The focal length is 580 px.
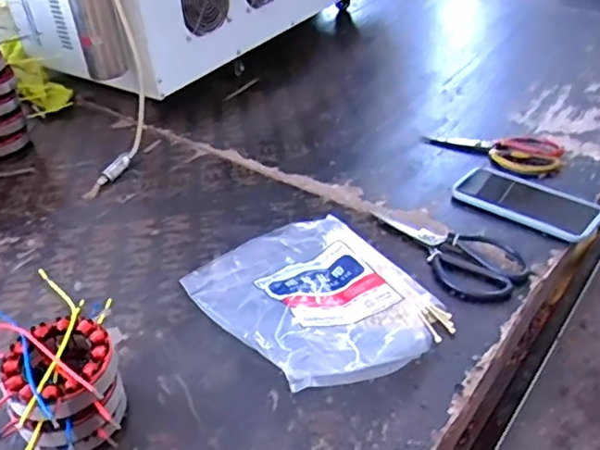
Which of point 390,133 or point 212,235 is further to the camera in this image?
point 390,133

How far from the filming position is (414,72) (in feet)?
3.777

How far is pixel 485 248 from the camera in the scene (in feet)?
2.211

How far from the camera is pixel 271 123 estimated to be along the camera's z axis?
37.88 inches

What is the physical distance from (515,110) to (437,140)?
169mm

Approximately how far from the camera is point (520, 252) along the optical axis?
26.11 inches

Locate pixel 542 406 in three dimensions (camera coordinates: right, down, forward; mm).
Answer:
(463, 347, 1139)

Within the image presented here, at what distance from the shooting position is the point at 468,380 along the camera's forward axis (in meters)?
0.534

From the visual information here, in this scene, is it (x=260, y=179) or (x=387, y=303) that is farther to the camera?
(x=260, y=179)

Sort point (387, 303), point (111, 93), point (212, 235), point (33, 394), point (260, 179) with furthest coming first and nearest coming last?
point (111, 93) > point (260, 179) > point (212, 235) > point (387, 303) > point (33, 394)

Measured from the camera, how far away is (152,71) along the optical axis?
0.929 meters

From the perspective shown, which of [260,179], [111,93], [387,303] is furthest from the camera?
[111,93]

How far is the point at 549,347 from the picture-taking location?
1.121m

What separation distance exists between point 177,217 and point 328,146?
275 mm

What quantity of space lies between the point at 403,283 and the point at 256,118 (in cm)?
46.4

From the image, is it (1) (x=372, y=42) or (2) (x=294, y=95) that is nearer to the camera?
(2) (x=294, y=95)

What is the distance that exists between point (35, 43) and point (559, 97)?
0.931 metres

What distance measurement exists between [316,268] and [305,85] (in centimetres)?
59.2

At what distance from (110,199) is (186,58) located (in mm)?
316

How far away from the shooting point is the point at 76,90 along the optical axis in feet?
3.499

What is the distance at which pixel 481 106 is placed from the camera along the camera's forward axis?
985mm

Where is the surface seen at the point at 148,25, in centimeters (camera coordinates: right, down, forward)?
(-23.6, -31.1, 90.0)

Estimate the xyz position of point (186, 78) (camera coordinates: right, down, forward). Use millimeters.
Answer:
(-195, -252, 995)
